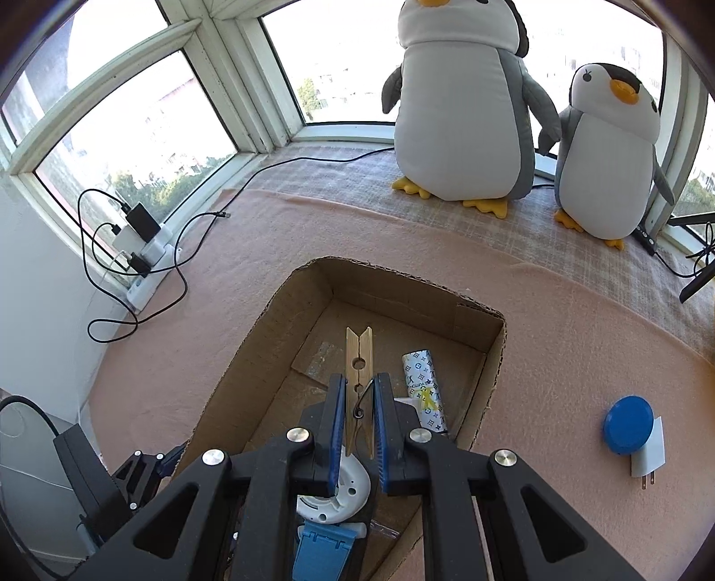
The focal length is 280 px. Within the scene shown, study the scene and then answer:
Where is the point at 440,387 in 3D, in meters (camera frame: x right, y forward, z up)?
(0.064, 0.203, -0.059)

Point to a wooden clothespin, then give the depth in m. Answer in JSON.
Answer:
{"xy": [359, 371], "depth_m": 0.122}

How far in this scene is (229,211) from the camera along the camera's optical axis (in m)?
0.424

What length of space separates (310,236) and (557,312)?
28.8 cm

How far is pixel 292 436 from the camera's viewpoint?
76 millimetres

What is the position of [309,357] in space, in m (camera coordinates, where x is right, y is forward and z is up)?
(-0.044, 0.241, -0.042)

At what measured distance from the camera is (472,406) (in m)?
0.180

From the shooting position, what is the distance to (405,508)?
164mm

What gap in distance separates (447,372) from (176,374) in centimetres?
30.4

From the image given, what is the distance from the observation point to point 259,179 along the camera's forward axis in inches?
17.86

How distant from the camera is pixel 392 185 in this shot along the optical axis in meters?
0.338

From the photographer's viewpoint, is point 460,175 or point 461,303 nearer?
point 461,303

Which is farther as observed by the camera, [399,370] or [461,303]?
[399,370]

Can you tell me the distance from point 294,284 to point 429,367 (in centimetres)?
12.7

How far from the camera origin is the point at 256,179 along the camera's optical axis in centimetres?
45.7

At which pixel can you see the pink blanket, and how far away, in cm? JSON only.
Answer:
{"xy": [558, 339], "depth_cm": 19.8}

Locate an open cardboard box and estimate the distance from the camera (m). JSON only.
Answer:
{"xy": [393, 279], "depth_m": 0.199}

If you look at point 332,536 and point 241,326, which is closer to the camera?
point 332,536

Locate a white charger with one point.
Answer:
[647, 455]

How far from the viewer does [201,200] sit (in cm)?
45.4

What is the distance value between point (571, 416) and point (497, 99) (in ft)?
0.958
